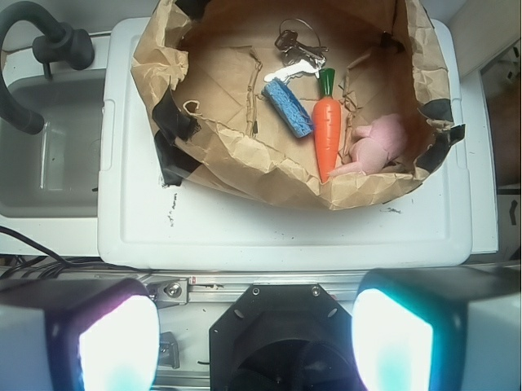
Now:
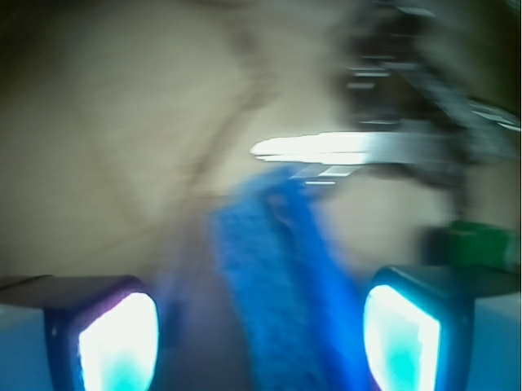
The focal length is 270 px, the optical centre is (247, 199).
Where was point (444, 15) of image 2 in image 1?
[306, 22]
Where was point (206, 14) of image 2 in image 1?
[237, 48]
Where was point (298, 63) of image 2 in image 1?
[268, 53]
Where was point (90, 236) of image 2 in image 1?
[229, 116]
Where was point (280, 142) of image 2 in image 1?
[270, 76]
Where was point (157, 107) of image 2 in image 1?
[234, 78]
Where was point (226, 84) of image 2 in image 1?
[250, 66]
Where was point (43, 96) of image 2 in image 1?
[200, 84]
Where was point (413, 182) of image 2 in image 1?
[311, 75]
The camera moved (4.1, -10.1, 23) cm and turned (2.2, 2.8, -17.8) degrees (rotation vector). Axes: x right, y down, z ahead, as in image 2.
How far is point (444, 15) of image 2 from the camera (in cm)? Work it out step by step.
Same point in image 1: (306, 22)
Lens distortion: too large to triangulate
Depth by eye ≈ 8.8 cm
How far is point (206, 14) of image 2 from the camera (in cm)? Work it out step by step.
Same point in image 1: (237, 48)
Lens distortion: too large to triangulate
Depth by eye ≈ 9.2 cm
